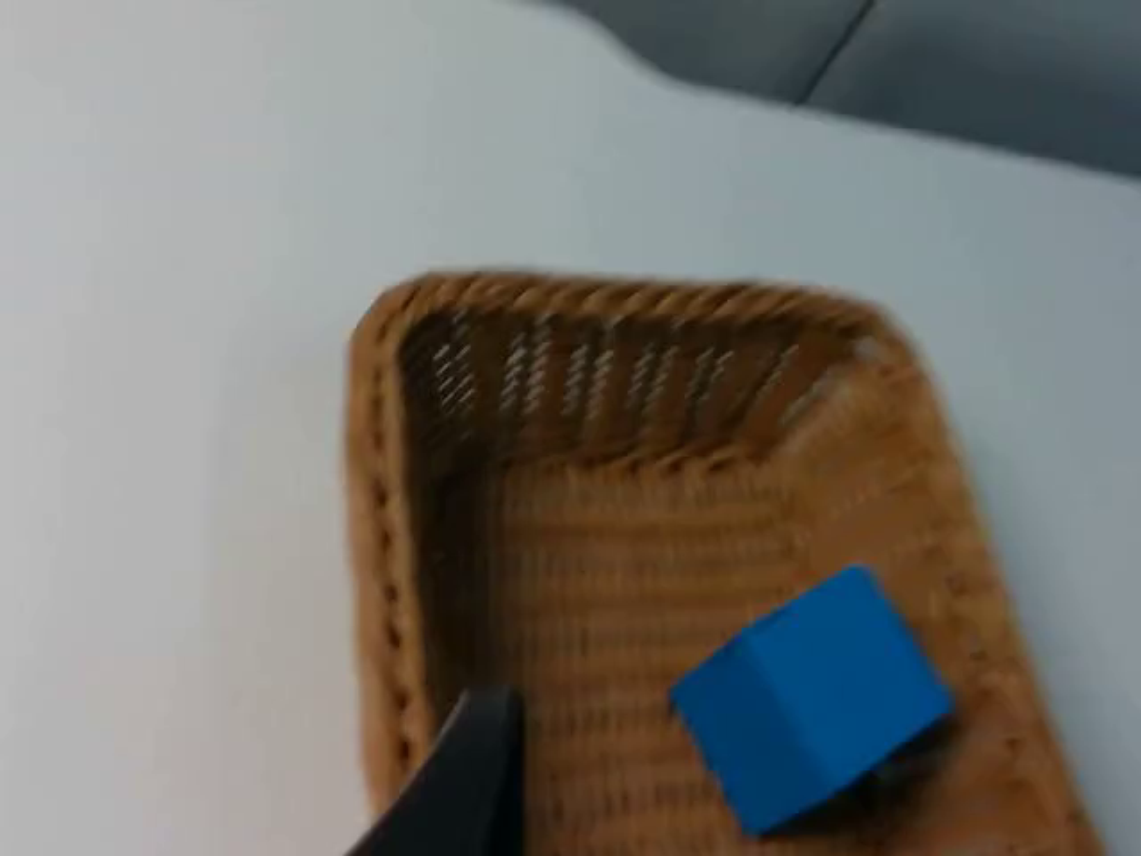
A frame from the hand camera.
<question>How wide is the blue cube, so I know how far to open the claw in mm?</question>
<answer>A grasp on the blue cube requires a jaw opening of about 50 mm.</answer>
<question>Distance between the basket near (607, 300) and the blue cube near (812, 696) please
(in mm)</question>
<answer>The distance of the basket from the blue cube is about 134 mm.</answer>
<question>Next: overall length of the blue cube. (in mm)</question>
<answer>Judging from the image, the blue cube is about 74 mm long.</answer>
